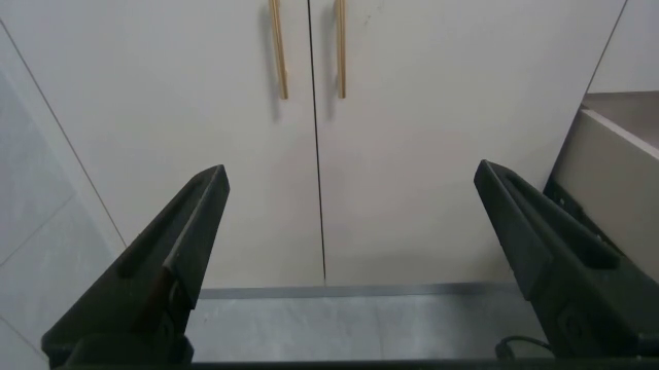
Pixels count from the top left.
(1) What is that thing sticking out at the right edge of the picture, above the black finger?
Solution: It looks like a pulled-out drawer with a pale front or side.
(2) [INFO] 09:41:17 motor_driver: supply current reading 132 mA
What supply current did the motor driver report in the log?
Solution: The motor driver reported a supply current of 132 mA.
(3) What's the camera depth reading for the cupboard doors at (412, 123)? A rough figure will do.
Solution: 51 centimeters
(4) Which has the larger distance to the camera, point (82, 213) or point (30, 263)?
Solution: point (82, 213)
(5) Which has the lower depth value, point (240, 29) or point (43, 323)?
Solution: point (240, 29)
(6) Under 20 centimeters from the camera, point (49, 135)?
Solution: no
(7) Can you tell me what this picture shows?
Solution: A gripper's two black fingers are spread in front of a pair of pale cabinet doors with gold-coloured handles, with a grey floor below.
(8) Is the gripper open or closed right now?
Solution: It's open.
